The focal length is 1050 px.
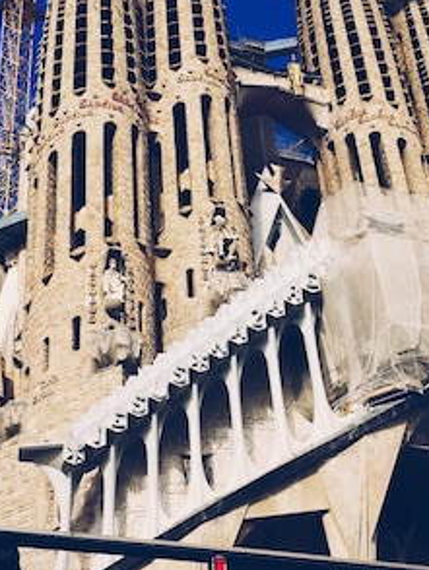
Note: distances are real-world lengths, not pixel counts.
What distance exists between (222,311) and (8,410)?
257 inches

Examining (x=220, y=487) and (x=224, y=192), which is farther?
(x=224, y=192)

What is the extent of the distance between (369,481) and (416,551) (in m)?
3.66

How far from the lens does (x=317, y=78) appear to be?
36.1 meters

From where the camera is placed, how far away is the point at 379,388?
59.8ft

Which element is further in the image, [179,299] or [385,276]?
[179,299]

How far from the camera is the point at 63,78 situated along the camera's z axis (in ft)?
98.1

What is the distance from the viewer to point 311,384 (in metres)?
20.7

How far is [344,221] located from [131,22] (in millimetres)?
14928

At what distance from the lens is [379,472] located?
17.6m

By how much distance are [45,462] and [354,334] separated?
6752 mm

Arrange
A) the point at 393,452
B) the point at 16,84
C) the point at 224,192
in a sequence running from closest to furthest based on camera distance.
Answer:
the point at 393,452 < the point at 224,192 < the point at 16,84

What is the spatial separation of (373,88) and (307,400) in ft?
52.7

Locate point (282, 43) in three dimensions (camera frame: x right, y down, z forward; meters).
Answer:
(2.65, -9.41, 40.79)

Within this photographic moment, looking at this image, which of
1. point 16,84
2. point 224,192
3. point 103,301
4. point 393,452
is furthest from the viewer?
point 16,84

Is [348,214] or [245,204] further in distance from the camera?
[245,204]

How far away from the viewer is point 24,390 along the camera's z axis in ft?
82.6

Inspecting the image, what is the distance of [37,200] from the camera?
2837 cm

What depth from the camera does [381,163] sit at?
32061 mm

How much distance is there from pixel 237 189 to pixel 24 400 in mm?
9128

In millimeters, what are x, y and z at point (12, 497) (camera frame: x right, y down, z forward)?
(-4425, 4667, 23185)

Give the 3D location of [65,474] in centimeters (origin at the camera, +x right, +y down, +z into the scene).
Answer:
(-294, 373, 2077)

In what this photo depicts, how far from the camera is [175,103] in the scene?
102ft
